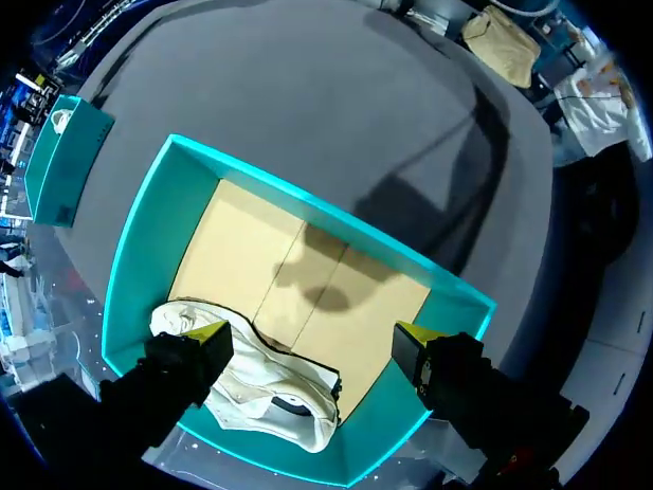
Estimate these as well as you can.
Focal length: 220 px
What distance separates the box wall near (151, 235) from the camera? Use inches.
Roughly 8.0 in.

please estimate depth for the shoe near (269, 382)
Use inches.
Roughly 8.1 in.

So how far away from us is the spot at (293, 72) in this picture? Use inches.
Roughly 12.4 in.

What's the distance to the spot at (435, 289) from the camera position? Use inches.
Roughly 10.8 in.

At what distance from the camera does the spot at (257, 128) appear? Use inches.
Roughly 12.2 in.

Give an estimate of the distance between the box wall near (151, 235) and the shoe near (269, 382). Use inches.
Roughly 8.5 in.

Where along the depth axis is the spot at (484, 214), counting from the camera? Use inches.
Roughly 12.7 in.

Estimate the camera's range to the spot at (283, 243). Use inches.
Roughly 11.9 in.

